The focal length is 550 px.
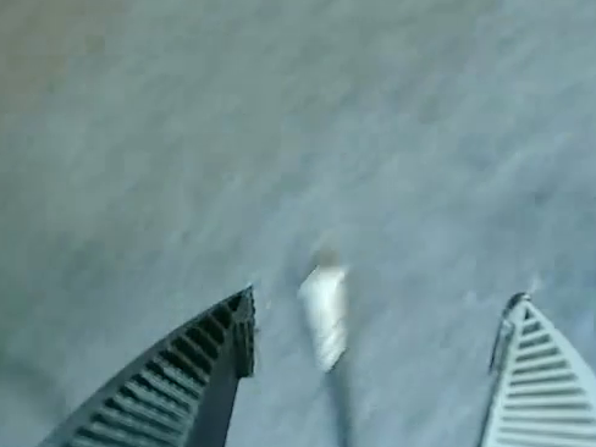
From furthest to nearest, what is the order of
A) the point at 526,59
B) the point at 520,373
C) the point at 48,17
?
the point at 48,17
the point at 526,59
the point at 520,373

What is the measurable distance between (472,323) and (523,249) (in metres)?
0.038

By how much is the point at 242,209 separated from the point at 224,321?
0.500 ft

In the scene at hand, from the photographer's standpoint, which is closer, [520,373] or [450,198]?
[520,373]

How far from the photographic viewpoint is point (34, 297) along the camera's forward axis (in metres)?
0.294

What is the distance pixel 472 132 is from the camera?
245mm

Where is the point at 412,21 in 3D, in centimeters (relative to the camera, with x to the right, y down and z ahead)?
(5.1, -9.1, 25.4)

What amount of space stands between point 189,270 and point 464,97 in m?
0.152

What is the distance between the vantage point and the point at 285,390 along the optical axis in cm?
26.1

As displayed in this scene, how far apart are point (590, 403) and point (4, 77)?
31.9 cm

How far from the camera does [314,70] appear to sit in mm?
263

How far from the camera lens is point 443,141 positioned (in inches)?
9.77

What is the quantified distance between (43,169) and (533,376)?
0.888 ft

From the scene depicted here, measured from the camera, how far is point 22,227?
0.976ft

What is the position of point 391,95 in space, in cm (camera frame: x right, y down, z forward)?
(4.3, -5.8, 25.4)

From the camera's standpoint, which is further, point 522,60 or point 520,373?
point 522,60

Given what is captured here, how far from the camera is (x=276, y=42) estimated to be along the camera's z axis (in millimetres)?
269

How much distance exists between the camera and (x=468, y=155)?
24.5 centimetres

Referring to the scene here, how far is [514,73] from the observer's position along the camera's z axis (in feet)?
0.794

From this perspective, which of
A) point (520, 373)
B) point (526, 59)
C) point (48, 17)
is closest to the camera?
point (520, 373)

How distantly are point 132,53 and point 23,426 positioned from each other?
20.8 cm

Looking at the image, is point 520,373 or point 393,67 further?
point 393,67

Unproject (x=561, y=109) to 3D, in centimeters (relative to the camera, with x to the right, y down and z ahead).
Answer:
(11.0, -4.8, 23.7)
